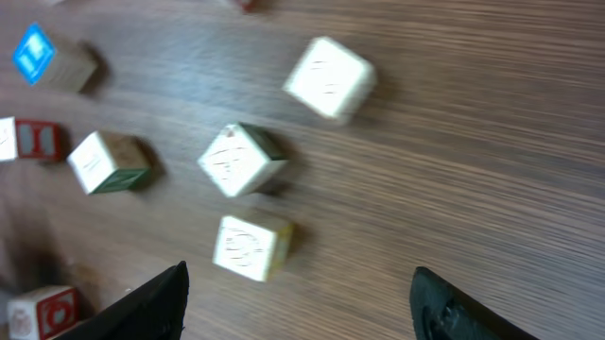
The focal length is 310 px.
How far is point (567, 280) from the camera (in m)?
0.15
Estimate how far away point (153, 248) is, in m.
0.22
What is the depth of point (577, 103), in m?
0.14
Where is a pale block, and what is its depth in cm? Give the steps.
Location: (331, 81)
Endpoints: (300, 60), (362, 100)
Apparent span = sqrt((362 - 300)**2 + (100 - 60)**2) = 74 px
Actual span ~ 3.8 cm
Depth = focal length * actual span / apparent span = 310 * 3.8 / 74 = 15.9 cm
